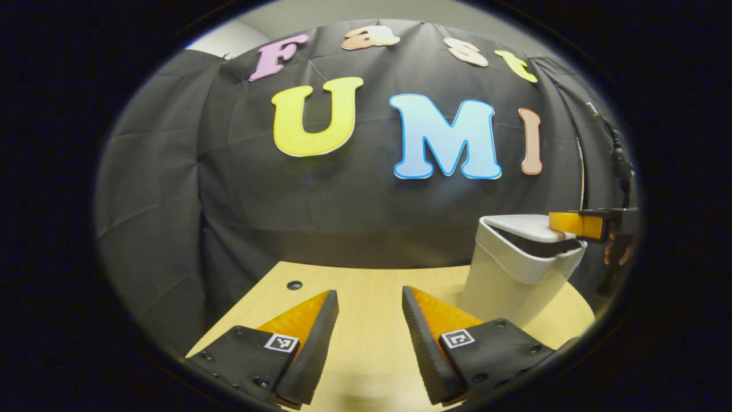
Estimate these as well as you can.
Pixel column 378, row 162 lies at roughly 55.7 cm from the camera.
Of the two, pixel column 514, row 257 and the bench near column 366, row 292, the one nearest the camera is pixel column 514, row 257.
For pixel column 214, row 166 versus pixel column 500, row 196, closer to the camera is pixel column 500, row 196.
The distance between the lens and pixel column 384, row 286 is 56.1 cm.
